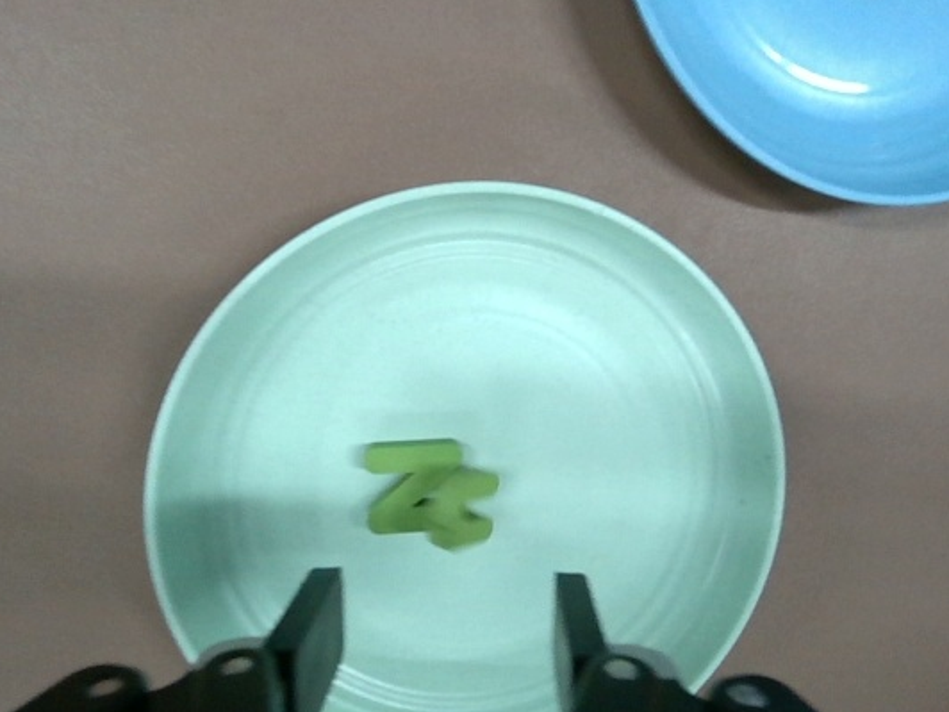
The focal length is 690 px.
Is the pale green plate at (514, 322) at a distance of less than 4.8 cm from the tips of the gripper fingers? Format: JSON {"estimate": false}
how far ahead along the gripper direction is the blue plate at (880, 77)
Report lengths in cm. No need to be exact. Format: JSON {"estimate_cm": 8}
Looking at the wrist feed, should the fingers be moved up or down to point at the blue plate at (880, 77)? Format: JSON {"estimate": "up"}
Horizontal alignment with the blue plate at (880, 77) requires moving which way, left or right? Format: JSON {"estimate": "right"}
